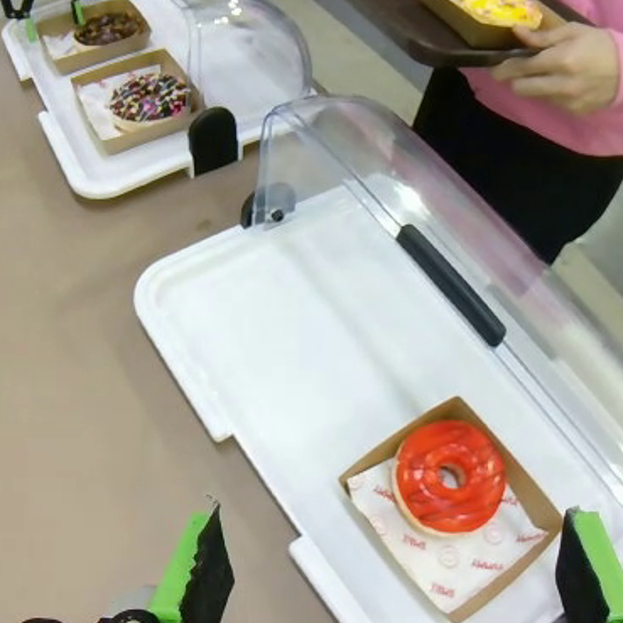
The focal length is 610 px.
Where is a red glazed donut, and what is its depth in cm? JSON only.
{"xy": [438, 507], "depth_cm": 46.1}
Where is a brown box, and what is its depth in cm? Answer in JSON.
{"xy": [539, 507], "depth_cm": 48.4}
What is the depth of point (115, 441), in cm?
47.0
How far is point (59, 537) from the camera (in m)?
0.422
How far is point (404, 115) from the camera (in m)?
2.105
